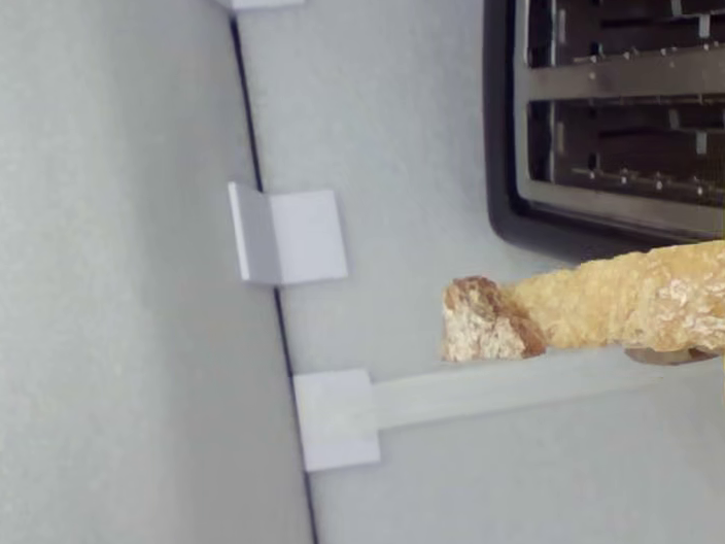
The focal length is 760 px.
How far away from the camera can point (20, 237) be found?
43.4cm

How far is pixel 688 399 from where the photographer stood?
66.1 cm

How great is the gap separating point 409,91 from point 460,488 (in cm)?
32.3

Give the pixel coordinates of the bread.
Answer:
(663, 307)

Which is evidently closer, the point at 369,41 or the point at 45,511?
the point at 45,511

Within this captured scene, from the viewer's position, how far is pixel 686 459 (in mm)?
652

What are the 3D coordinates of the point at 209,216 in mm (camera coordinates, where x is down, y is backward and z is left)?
(-39, -538, 108)

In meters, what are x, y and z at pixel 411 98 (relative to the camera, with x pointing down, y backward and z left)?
(-0.142, -0.643, -0.040)

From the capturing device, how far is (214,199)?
54.8cm

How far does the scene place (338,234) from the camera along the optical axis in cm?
61.2

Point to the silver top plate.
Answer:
(653, 80)

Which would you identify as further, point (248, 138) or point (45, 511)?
point (248, 138)

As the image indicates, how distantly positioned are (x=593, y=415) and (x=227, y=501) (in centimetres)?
31.2

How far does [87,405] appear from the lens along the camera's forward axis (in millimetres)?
441

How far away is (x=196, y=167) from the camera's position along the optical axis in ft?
1.765

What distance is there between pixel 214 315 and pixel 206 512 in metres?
0.130

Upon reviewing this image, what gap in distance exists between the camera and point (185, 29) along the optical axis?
559 millimetres

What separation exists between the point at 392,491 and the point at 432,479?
3.3 centimetres
